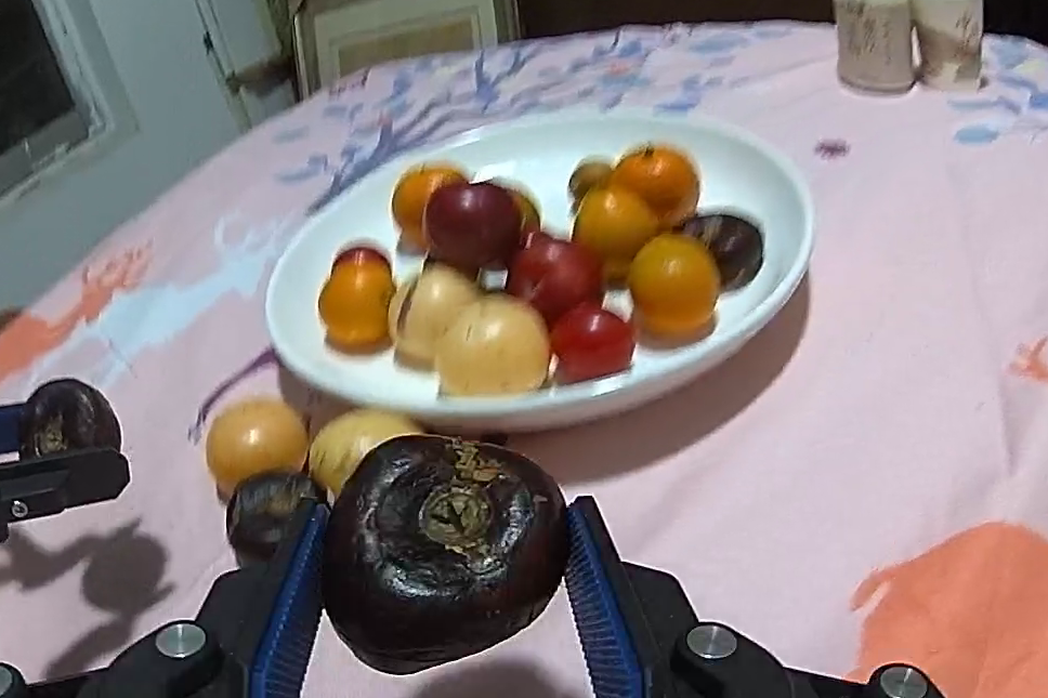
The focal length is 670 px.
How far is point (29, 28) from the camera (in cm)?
118.5
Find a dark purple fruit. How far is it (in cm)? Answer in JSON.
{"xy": [447, 544], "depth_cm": 10.8}
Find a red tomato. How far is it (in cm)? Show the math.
Location: (592, 339)
Opposite edges: (552, 346), (634, 334)
Span in pixels = √((634 − 552)² + (346 − 334)²) = 83 px
True span ≈ 2.9 cm
Distance from the camera = focal length × true span / span in pixels = 670 × 2.9 / 83 = 23.4 cm
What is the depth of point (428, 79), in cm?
69.5
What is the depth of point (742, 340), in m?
0.205
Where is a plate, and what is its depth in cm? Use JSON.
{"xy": [748, 178], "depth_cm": 30.4}
